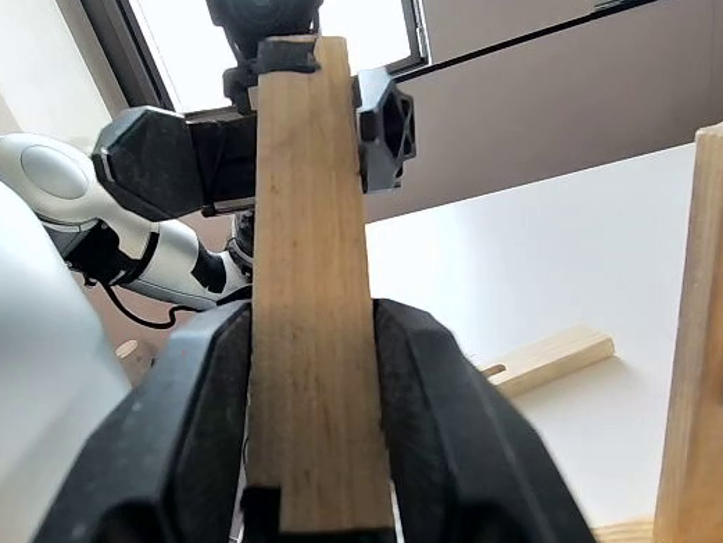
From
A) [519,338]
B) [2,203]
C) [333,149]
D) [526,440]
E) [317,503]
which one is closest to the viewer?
[526,440]

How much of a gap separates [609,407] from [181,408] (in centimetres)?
37.0

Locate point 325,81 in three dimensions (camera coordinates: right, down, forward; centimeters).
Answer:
(-1.2, -6.0, 13.4)

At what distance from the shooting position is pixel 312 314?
0.325 feet

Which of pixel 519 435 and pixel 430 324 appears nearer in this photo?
pixel 519 435

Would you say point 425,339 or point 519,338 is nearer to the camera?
point 425,339

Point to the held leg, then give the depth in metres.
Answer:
(311, 277), 0.104 metres

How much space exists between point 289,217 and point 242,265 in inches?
12.17

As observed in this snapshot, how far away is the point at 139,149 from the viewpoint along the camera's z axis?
14.5cm

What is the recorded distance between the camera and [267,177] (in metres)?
0.12

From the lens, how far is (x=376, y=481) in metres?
0.09

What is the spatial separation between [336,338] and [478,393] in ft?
0.13

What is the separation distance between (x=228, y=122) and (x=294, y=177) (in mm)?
80

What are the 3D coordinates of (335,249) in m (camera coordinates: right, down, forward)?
(-0.007, -0.006, 0.108)

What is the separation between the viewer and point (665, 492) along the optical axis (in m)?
0.22

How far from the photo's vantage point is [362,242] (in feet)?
0.36

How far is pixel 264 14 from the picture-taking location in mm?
163

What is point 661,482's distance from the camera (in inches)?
8.74
